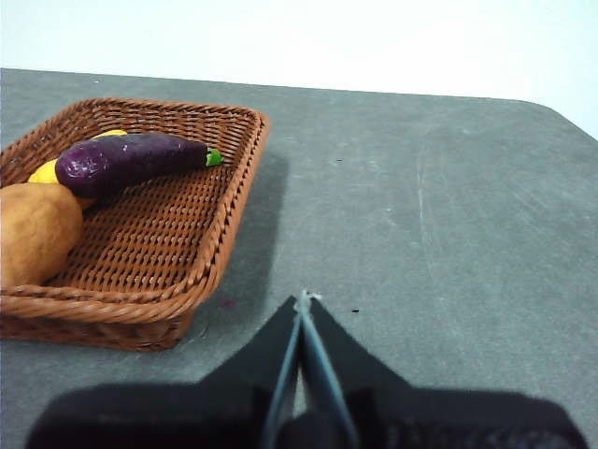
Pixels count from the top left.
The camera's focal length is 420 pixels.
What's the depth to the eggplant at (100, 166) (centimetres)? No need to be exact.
28
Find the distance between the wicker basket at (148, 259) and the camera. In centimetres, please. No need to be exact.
29
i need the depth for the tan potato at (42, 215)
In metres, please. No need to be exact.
0.24
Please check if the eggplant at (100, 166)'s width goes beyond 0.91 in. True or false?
true
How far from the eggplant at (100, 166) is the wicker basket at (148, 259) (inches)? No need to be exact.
3
